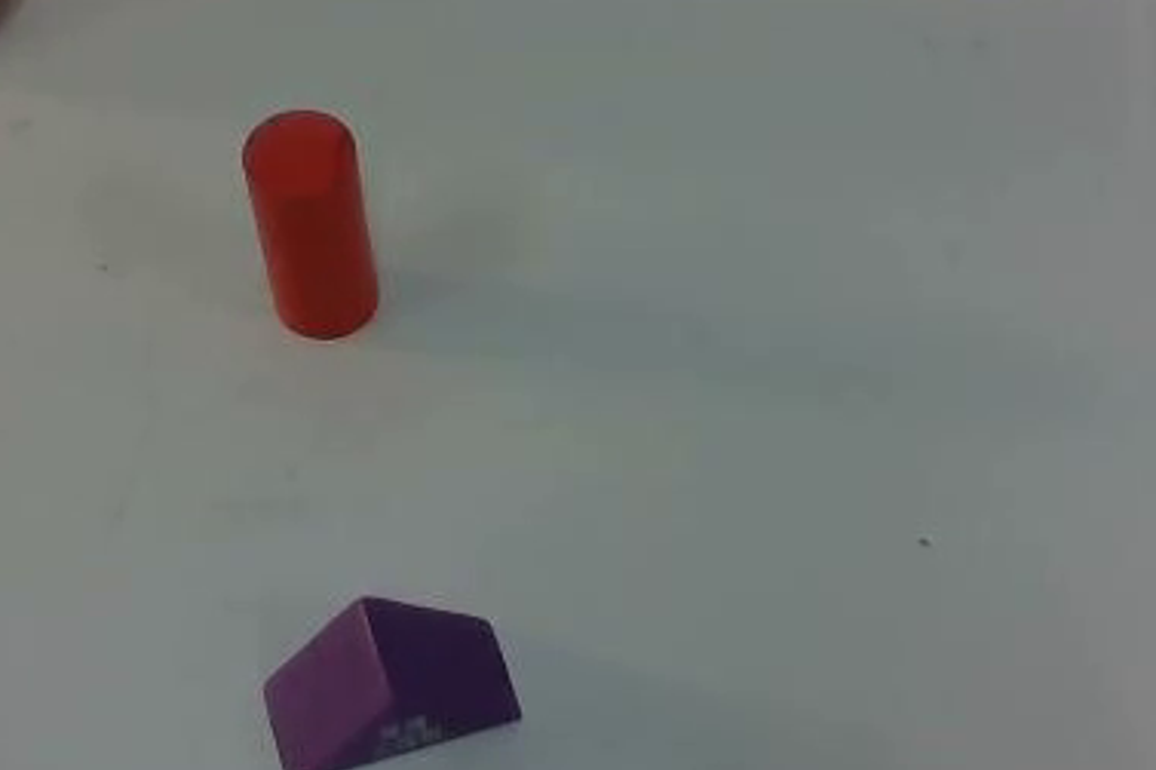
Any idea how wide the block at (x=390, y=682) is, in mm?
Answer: around 37 mm
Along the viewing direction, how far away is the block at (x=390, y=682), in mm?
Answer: around 421 mm
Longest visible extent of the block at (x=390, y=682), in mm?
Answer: around 58 mm
